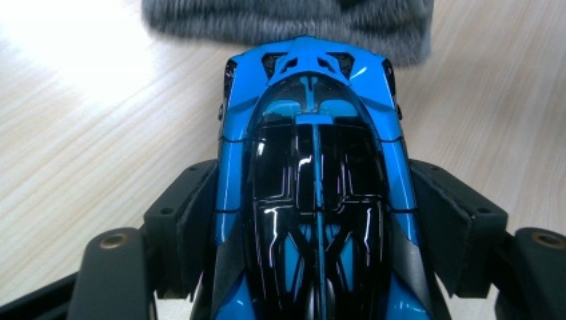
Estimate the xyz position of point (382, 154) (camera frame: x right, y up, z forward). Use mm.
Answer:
(29, 2, 85)

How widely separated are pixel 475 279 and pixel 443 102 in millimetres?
192

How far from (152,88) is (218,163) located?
6.61 inches

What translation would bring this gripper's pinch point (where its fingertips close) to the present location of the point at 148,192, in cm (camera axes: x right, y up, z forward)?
(-9.4, -1.3, 6.8)

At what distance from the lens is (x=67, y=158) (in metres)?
0.19

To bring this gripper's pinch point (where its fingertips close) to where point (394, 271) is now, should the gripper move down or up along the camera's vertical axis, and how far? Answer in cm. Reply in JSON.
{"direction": "down", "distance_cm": 2.0}

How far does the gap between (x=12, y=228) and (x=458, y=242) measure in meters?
0.23

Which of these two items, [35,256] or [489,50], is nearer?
[35,256]

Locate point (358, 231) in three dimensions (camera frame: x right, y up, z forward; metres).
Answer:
(0.019, -0.018, 0.073)

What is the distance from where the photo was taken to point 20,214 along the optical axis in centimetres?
17.4

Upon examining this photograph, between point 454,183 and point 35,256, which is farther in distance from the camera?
point 35,256

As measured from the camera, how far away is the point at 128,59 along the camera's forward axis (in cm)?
24.0

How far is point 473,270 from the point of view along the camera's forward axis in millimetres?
64

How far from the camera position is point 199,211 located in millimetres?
72

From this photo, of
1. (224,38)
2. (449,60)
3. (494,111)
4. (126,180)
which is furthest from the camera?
(449,60)

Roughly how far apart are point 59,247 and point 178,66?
0.15m

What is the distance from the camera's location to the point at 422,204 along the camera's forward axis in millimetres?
79

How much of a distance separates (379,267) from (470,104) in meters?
0.21

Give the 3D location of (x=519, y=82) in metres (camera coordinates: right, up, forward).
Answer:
(0.193, 0.064, 0.235)

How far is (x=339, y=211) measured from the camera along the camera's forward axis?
7.4 cm

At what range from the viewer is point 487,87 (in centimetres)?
23.1

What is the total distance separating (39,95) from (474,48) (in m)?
0.36

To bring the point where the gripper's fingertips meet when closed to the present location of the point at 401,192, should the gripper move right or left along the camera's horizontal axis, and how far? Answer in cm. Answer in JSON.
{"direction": "right", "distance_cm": 2.3}

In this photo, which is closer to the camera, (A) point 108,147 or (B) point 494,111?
(A) point 108,147

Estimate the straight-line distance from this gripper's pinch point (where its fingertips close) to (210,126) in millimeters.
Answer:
117

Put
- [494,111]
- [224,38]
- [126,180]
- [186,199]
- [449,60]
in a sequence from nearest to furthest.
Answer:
[186,199]
[224,38]
[126,180]
[494,111]
[449,60]

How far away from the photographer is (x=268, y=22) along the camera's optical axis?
0.457 feet
